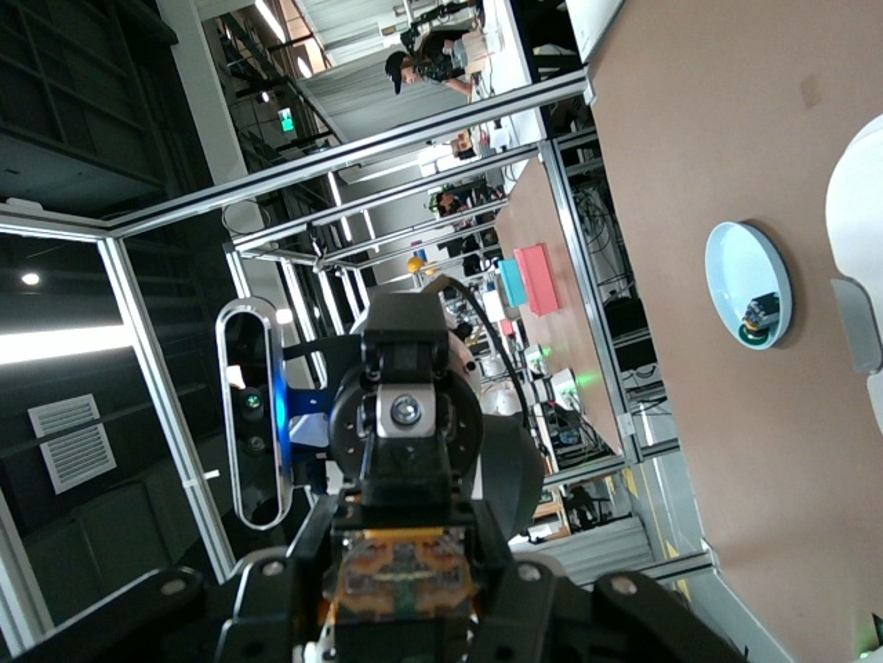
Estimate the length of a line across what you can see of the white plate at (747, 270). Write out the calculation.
Real size ≈ 18.0 cm
Opposite edges: (719, 225), (776, 340)
Size in pixels = √((776 - 719)² + (340 - 225)²) = 128 px
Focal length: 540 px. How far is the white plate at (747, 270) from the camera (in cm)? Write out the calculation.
Distance from the camera = focal length × real size / size in pixels = 540 × 18.0 / 128 = 75.9 cm
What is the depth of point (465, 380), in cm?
23.1
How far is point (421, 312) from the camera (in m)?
0.19
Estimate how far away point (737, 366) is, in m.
0.85
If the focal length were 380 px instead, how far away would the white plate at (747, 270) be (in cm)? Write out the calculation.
Distance from the camera = focal length × real size / size in pixels = 380 × 18.0 / 128 = 53.4 cm
